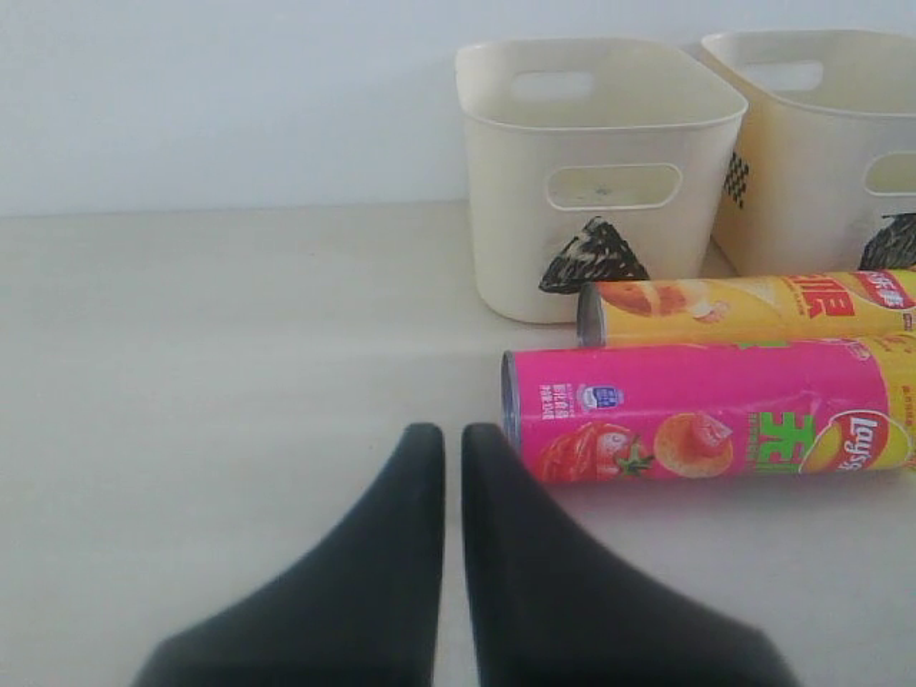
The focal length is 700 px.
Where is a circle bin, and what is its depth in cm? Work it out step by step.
Location: (598, 139)
Opposite edges: (470, 188), (728, 162)
Apparent span = √((728 - 470)² + (188 - 162)²) = 259 px
Real span ≈ 16.1 cm
Distance from the camera = focal length × real span / apparent span = 700 × 16.1 / 259 = 43.5 cm
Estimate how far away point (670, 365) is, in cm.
34.5
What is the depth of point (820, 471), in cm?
35.4
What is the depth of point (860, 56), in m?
0.590
